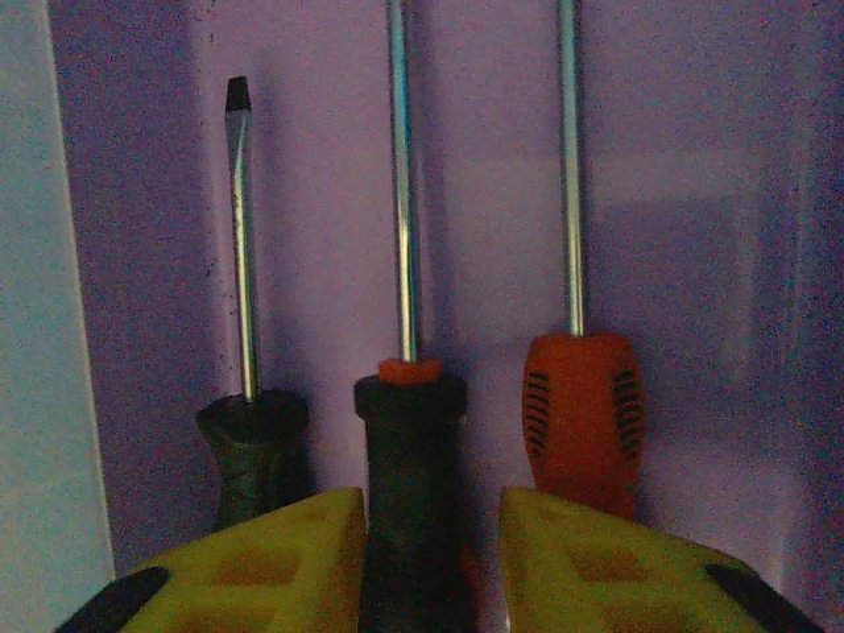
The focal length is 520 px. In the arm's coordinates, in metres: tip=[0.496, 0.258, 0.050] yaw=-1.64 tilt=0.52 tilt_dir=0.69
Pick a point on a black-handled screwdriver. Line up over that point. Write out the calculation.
Black-handled screwdriver: pixel (410, 450)
Spot straight below the gripper: (445, 497)
Error right in the picture ≈ -0.007 m
Error up in the picture ≈ 0.010 m
Picture right, in the arm's axes = (cos(yaw), sin(yaw)) = (cos(-1.64), sin(-1.64)) = (-0.069, -0.998)
Picture up, in the arm's axes = (-sin(yaw), cos(yaw)) = (0.998, -0.069)
Move = error right · picture right + error up · picture up = -0.007 · (-0.069, -0.998) + 0.010 · (0.998, -0.069) = (0.010, 0.006) m
Target = tip + move = (0.496, 0.258) + (0.010, 0.006) = (0.506, 0.264) m
Length of the move = √(0.010² + 0.006²) = 0.012 m
Already lined up (within 0.02 m)? 0.012 < 0.02, so yes
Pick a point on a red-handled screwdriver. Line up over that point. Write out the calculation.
Red-handled screwdriver: pixel (580, 410)
Spot straight below the gripper: (445, 497)
Error right in the picture ≈ 0.024 m
Error up in the picture ≈ 0.019 m
Picture right, in the arm's axes = (cos(yaw), sin(yaw)) = (cos(-1.64), sin(-1.64)) = (-0.069, -0.998)
Picture up, in the arm's axes = (-sin(yaw), cos(yaw)) = (0.998, -0.069)
Move = error right · picture right + error up · picture up = 0.024 · (-0.069, -0.998) + 0.019 · (0.998, -0.069) = (0.017, -0.025) m
Target = tip + move = (0.496, 0.258) + (0.017, -0.025) = (0.513, 0.233) m
Length of the move = √(0.017² + (-0.025)²) = 0.030 m
Already lined up (within 0.02 m)? 0.030 ≥ 0.02, so no
